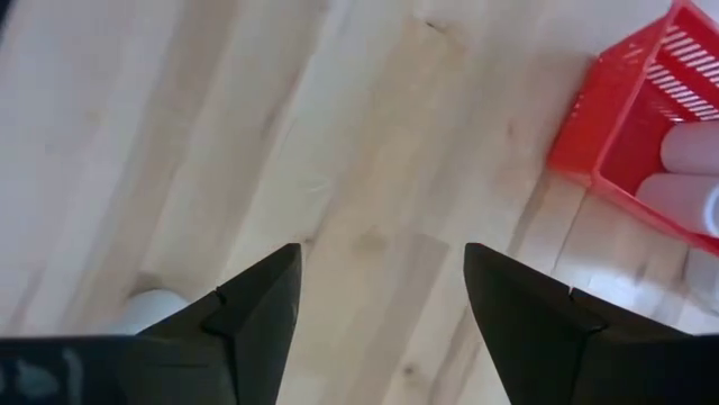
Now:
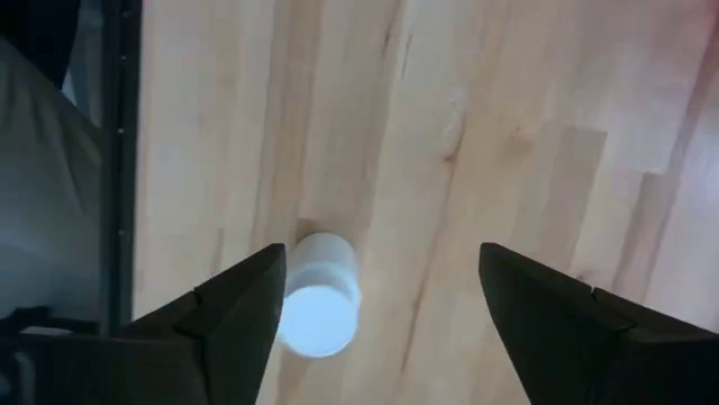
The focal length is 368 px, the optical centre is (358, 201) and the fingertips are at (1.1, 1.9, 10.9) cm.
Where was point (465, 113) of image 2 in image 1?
[330, 202]
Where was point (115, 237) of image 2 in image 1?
out of view
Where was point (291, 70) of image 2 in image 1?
[166, 123]
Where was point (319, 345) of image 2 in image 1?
out of view
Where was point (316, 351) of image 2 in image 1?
out of view
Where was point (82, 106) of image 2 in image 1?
out of view
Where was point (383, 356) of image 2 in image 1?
out of view
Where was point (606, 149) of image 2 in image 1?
[446, 261]
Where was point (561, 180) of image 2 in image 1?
[405, 281]
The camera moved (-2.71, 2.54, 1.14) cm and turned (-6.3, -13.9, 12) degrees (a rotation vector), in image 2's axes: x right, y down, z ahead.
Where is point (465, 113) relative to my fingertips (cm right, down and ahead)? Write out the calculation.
Same point in image 1: (330, 202)
Lens distortion: small
Corrected for the turn = (330, 202) rotated by (6.3, 13.9, -12) degrees = (416, 158)
Shift in x = 416 − 465 = -49 px
Pixels from centre = 416 − 358 = 58 px
Depth = (focal length × move right − pixels from centre × move ahead) / shift = (368 × (-2.71) − 58 × 1.14) / (-49) = (-997.28 − 66.12) / (-49) = -1063.4 / (-49) = 21.7 cm
Right of the camera = (x − centre x) × depth / focal length = (465 − 358) × 21.7 / 368 = 6.3 cm
Down from the camera = (y − centre y) × depth / focal length = (113 − 201) × 21.7 / 368 = -5.2 cm
Offset = (right, down, depth) − fingertips = (6.3, -5.2, 21.7) − (1.1, 1.9, 10.9) = (5.2, -7.1, 10.8) cm
Between the fingers? no
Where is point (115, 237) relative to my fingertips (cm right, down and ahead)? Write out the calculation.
Same point in image 1: out of view, so can't triangulate
Estimated depth ≈ 22.3 cm
Right of the camera ≈ -14.9 cm
Down from the camera ≈ 2.2 cm
Offset = (right, down, depth) − fingertips = (-14.9, 2.2, 22.3) − (1.1, 1.9, 10.9) = (-16.0, 0.3, 11.4) cm
Between the fingers? no
